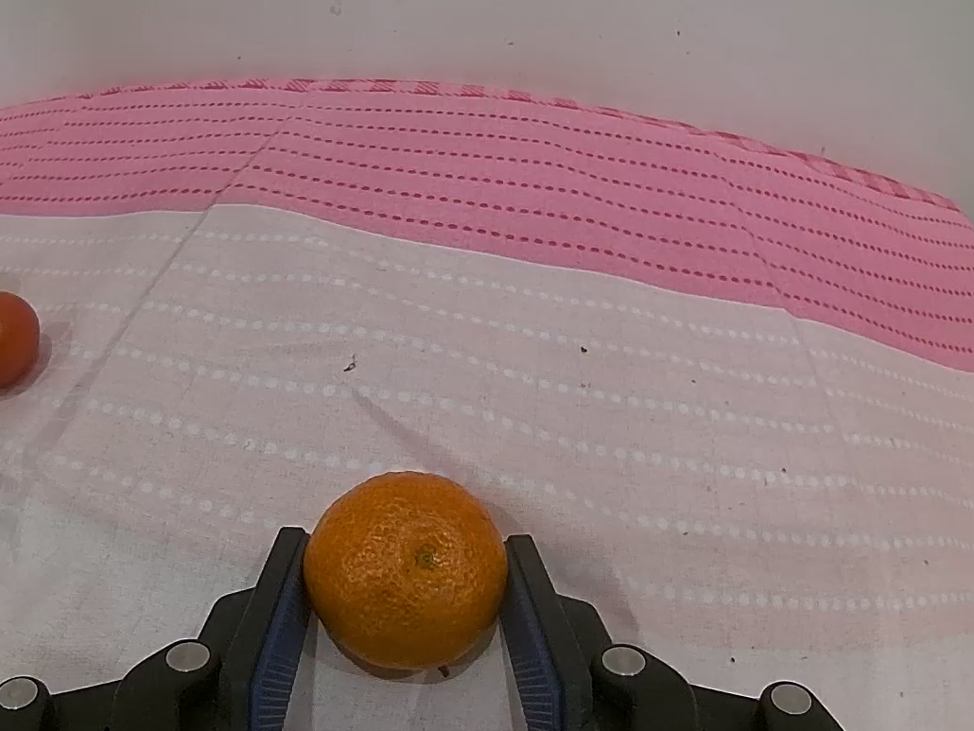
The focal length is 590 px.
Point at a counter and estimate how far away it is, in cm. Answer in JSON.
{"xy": [588, 362], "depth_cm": 17.2}
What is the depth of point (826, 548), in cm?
13.1
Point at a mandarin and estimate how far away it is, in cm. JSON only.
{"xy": [403, 568], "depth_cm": 10.0}
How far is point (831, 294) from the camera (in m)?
0.204
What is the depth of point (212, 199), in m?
0.222
